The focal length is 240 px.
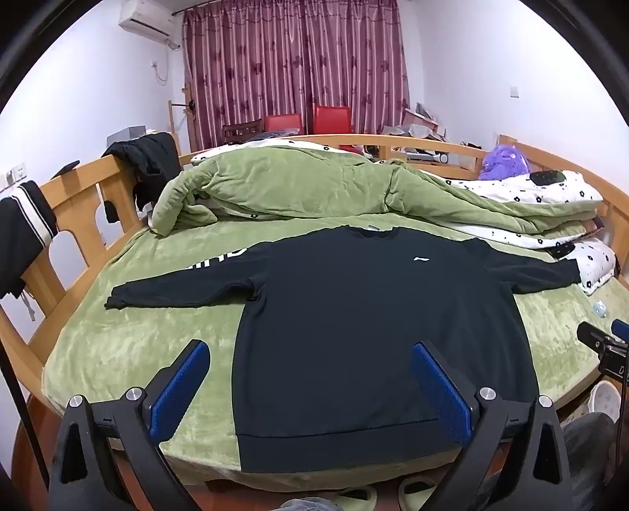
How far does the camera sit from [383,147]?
3.560 ft

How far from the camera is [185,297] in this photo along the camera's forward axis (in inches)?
19.46

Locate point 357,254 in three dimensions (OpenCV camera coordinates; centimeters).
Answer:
(11.7, -4.6, 59.6)

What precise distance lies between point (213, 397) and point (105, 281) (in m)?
0.601

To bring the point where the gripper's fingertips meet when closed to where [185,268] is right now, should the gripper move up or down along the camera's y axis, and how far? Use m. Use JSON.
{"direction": "up", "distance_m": 0.048}

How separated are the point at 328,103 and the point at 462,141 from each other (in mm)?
1325

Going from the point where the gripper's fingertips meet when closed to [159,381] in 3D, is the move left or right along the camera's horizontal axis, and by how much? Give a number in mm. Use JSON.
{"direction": "left", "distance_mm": 60}

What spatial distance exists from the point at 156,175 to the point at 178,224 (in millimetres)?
222

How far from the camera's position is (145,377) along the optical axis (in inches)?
12.77

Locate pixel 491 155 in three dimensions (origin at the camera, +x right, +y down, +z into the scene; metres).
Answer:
(1.062, -0.692, 0.993)

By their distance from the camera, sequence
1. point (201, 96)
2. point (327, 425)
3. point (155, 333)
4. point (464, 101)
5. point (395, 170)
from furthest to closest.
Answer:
point (201, 96) > point (464, 101) > point (395, 170) > point (155, 333) > point (327, 425)

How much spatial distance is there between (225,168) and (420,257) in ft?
2.317

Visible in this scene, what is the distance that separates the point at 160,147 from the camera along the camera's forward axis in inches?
32.86

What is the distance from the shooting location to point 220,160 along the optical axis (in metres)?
0.776

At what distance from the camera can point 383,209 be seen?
82.2 cm

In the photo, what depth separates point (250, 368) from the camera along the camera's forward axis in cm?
34.5

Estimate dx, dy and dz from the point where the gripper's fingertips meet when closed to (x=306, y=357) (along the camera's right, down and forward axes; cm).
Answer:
(-0.5, 9.8, 23.2)

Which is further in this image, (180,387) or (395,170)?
(395,170)

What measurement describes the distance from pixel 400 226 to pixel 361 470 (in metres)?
0.686

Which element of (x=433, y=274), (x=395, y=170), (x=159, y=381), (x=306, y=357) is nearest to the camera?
(x=159, y=381)

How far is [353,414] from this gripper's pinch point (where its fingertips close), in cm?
22.1

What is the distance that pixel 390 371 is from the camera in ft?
1.080

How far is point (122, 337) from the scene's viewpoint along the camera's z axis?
397 mm

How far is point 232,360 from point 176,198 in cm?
65.4

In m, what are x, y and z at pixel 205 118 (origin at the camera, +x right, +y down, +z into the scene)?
(-1.111, -1.632, 1.996)

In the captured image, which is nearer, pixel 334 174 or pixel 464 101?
pixel 334 174

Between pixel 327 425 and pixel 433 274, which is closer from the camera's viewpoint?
pixel 327 425
